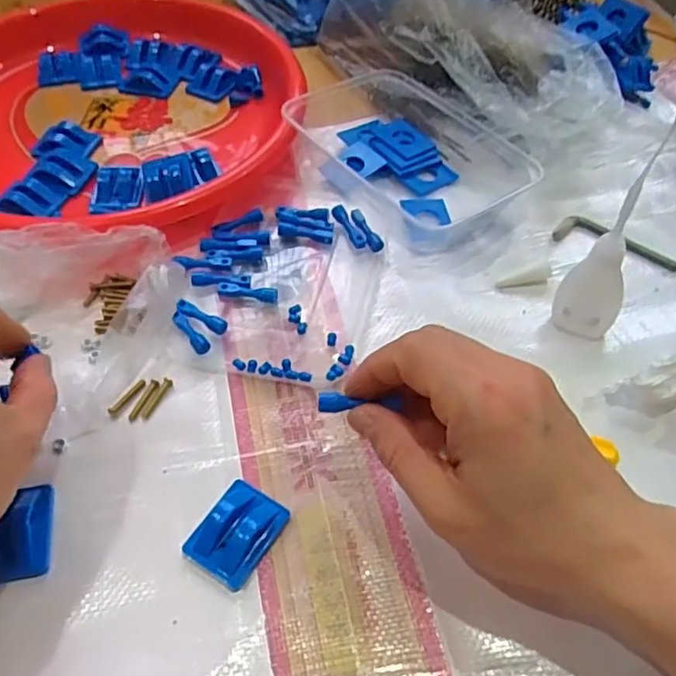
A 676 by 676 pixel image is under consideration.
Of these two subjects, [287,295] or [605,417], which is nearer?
[605,417]

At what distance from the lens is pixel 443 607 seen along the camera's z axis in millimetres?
283

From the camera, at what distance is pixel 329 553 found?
297 mm

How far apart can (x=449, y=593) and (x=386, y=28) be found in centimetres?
41.4

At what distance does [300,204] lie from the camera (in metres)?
0.455

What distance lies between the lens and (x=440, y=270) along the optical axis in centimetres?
41.4

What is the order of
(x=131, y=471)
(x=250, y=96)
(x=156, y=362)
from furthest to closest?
(x=250, y=96) → (x=156, y=362) → (x=131, y=471)

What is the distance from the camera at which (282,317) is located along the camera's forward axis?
38.5 centimetres

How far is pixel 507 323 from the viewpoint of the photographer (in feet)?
1.278

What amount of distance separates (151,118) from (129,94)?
4.3 cm

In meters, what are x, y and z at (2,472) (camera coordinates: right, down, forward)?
(-0.138, 0.055, 0.256)

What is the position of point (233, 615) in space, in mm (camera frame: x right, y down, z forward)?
(-47, 126, 283)

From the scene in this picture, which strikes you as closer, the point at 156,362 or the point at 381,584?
the point at 381,584

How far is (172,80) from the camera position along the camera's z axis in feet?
1.751

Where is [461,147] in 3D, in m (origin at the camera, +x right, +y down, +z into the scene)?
(0.093, -0.143, 0.472)

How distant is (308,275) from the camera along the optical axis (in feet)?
1.337

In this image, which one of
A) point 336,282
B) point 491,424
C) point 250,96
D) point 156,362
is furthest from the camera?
point 250,96

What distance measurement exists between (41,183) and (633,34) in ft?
1.652

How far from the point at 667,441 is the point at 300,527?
0.672ft

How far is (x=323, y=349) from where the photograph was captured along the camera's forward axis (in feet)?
1.207

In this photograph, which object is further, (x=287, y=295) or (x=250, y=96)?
(x=250, y=96)

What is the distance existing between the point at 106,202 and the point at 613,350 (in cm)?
34.7

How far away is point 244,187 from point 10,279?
177mm
